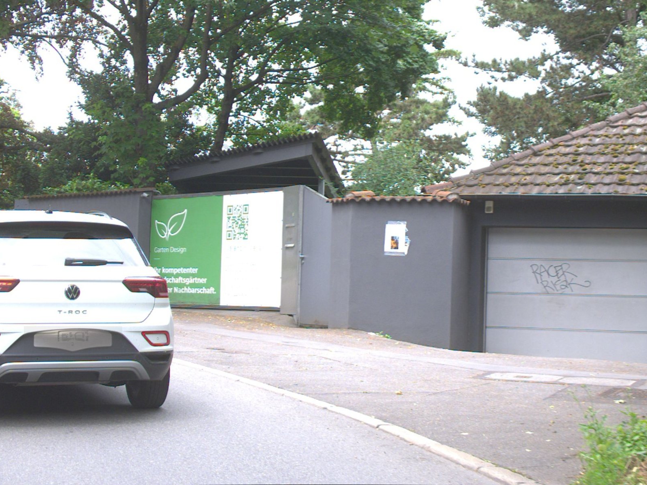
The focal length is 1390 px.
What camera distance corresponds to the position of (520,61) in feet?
107

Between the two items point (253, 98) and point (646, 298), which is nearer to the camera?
point (646, 298)

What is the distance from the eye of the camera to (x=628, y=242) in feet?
64.7

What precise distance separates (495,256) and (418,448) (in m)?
11.4

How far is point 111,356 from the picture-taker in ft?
31.4

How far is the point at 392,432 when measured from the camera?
31.9 ft

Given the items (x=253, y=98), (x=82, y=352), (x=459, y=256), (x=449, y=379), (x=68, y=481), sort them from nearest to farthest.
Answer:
(x=68, y=481) → (x=82, y=352) → (x=449, y=379) → (x=459, y=256) → (x=253, y=98)

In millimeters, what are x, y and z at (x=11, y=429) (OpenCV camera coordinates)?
(-2236, 1330, 9912)

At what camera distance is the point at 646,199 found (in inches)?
745

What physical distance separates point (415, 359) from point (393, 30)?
34.3ft

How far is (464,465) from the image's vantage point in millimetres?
8493

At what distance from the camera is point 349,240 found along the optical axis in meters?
20.1

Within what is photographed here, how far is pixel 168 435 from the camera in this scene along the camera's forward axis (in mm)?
9759

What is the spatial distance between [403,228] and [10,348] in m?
10.9

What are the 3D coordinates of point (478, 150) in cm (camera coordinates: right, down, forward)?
(505, -297, 4509)

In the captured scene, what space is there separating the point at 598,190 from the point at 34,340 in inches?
457

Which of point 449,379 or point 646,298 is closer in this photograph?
point 449,379

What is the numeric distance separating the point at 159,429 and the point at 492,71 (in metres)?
23.8

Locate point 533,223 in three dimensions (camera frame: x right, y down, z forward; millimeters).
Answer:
(3019, -272, 19943)

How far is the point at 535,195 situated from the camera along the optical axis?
771 inches

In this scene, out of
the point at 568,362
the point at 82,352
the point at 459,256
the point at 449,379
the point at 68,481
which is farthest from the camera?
the point at 459,256

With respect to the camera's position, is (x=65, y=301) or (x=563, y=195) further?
(x=563, y=195)

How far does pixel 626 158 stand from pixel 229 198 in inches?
269
